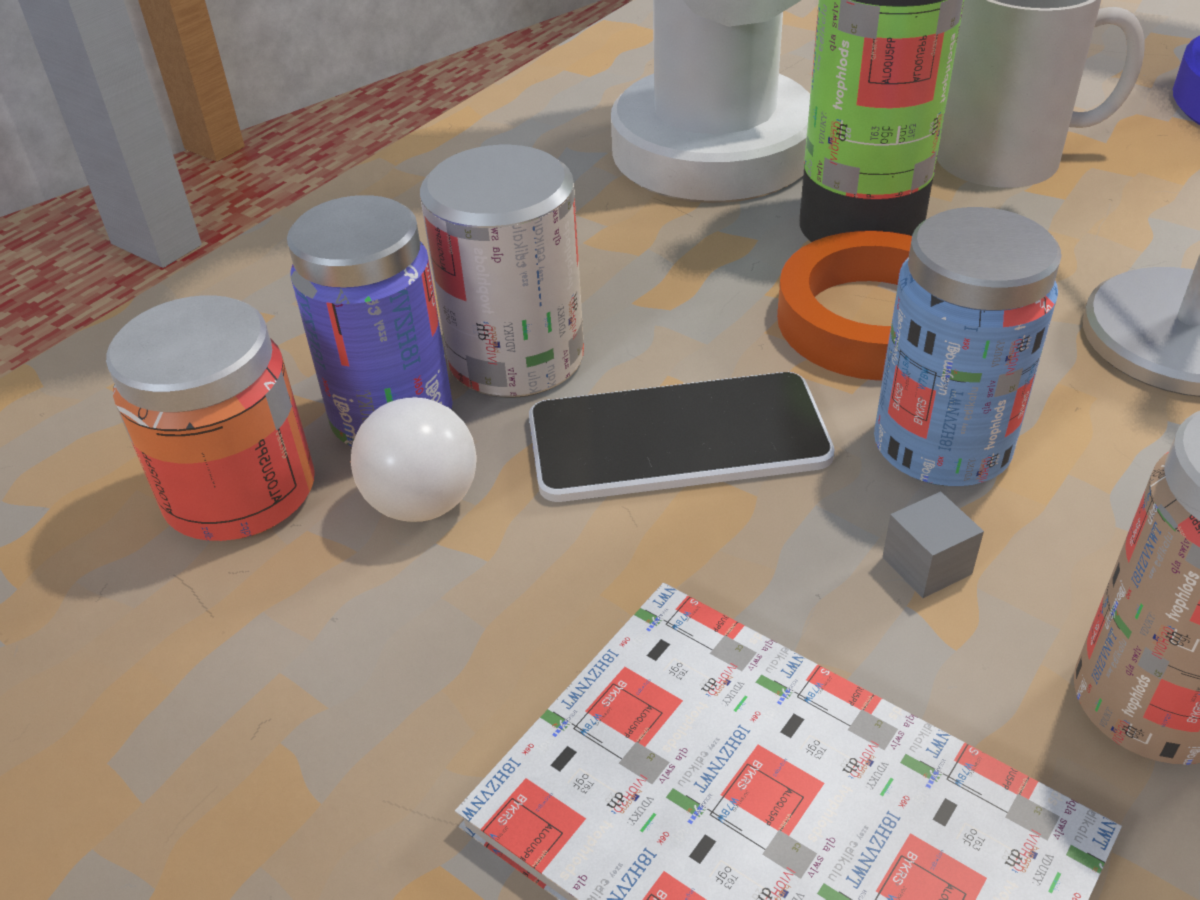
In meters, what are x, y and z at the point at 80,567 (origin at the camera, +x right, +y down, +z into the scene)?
(-0.237, 0.054, 0.523)

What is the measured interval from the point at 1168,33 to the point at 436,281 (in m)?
0.663

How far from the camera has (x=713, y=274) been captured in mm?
676

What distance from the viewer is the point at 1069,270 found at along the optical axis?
665 millimetres

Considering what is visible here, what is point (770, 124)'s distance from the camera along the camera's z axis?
0.737 m

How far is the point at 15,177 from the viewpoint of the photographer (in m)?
2.540

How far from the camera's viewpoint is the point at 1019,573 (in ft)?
1.635

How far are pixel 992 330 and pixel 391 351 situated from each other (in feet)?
0.862

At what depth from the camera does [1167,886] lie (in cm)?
39.3

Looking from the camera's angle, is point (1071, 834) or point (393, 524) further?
point (393, 524)

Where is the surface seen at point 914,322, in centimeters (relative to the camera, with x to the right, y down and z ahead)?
(13.4, -5.4, 48.9)

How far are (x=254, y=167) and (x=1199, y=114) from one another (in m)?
2.301

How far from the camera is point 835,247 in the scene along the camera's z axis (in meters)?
0.649

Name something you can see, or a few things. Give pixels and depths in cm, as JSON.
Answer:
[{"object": "ball", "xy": [413, 459], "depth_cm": 49.8}, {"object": "mug", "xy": [1025, 86], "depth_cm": 68.9}]

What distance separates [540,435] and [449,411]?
6.0cm

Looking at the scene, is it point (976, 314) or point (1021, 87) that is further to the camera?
point (1021, 87)

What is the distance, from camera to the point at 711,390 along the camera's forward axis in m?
0.585

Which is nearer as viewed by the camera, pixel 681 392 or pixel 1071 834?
pixel 1071 834
